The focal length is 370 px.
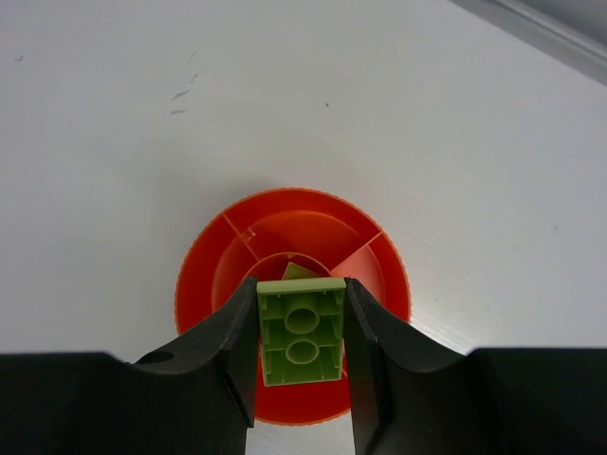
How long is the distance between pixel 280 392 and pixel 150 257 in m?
0.171

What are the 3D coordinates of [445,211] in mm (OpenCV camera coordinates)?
(120, -18, 332)

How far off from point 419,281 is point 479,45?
0.755ft

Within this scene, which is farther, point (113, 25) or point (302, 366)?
point (113, 25)

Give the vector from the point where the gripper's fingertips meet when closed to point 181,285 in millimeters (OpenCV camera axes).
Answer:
(-80, 13, 91)

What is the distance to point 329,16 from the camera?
1.167ft

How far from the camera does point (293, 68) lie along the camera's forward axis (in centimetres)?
35.1

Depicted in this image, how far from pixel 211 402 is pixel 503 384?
1.88 inches

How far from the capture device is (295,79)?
349mm

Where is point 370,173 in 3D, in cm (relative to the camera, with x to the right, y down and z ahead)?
(5.4, -5.3, 33.8)

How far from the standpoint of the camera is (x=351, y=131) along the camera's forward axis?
1.124 ft

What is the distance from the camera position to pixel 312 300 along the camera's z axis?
0.137m

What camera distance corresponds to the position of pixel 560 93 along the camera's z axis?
34.2 cm

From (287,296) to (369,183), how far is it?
218mm

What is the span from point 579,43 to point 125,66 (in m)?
0.436

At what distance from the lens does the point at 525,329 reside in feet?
1.048

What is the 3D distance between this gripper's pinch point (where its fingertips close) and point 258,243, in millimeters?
164

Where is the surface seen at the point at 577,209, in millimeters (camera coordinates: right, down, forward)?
(238, -21, 330)

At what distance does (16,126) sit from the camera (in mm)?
350

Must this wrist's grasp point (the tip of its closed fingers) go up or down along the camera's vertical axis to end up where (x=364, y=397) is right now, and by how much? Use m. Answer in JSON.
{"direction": "down", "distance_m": 0.021}

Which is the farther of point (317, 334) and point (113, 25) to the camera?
point (113, 25)

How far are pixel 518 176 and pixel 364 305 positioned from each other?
0.953 ft

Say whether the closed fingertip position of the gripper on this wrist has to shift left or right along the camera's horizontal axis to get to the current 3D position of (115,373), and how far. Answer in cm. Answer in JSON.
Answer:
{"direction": "left", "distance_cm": 1.8}

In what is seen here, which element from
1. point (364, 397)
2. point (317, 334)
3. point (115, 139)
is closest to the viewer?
point (364, 397)

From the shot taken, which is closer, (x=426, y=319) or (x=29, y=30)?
(x=426, y=319)

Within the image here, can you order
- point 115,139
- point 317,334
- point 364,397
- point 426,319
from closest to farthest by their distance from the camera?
point 364,397 → point 317,334 → point 426,319 → point 115,139

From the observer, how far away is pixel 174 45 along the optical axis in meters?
0.356
